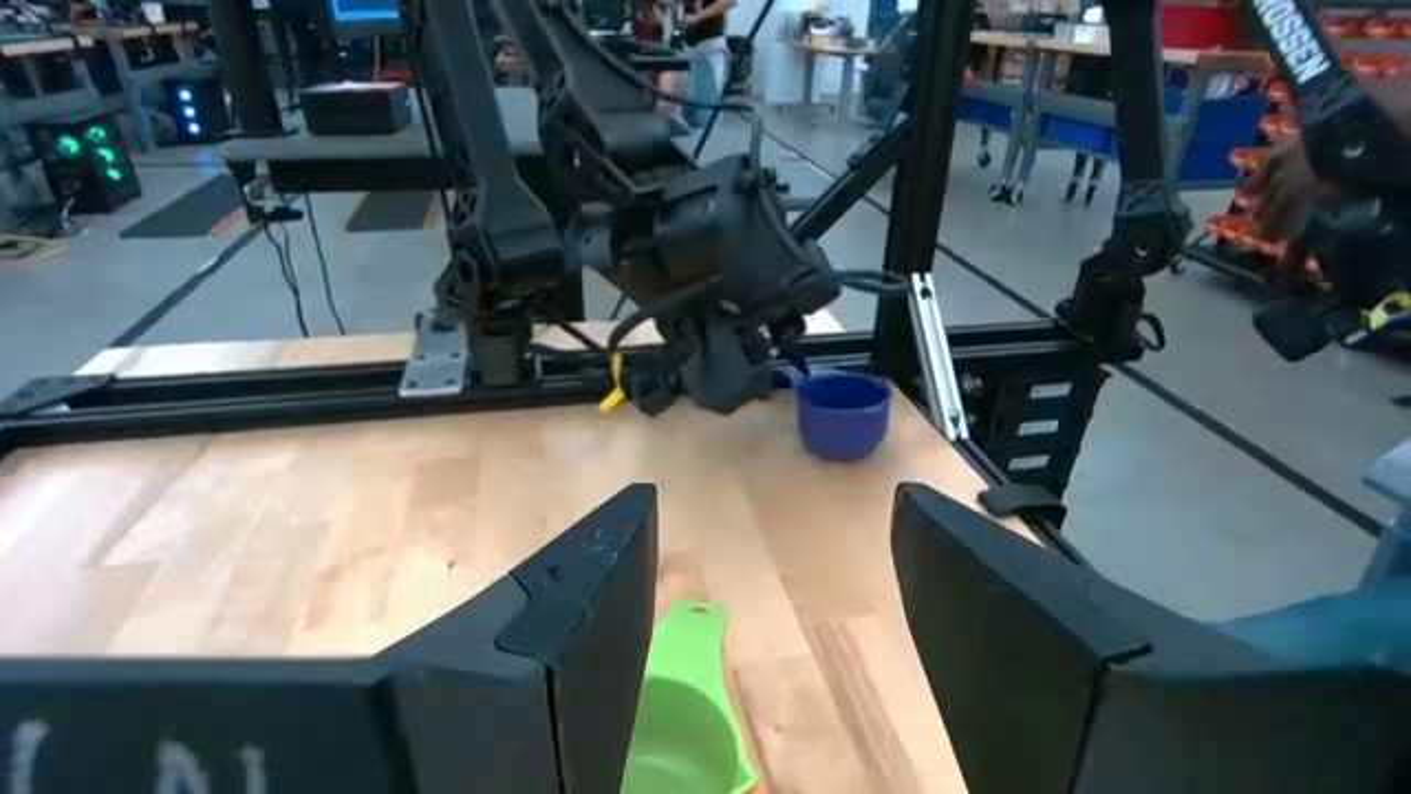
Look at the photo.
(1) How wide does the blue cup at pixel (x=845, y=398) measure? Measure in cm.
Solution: approximately 6.6 cm
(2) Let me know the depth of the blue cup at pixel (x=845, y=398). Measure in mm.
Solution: approximately 590 mm
